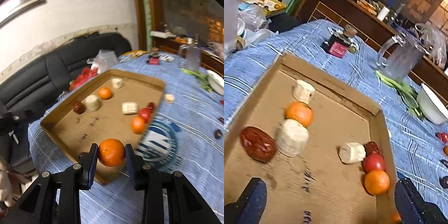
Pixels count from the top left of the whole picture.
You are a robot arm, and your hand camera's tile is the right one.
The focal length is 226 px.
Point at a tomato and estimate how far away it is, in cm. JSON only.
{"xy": [374, 163], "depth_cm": 30.7}
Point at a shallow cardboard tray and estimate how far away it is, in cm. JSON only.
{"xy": [328, 109], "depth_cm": 37.7}
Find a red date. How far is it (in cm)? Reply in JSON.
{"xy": [258, 144], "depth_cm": 21.7}
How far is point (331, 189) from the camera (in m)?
0.26
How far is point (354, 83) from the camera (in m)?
0.50
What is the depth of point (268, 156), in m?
0.22
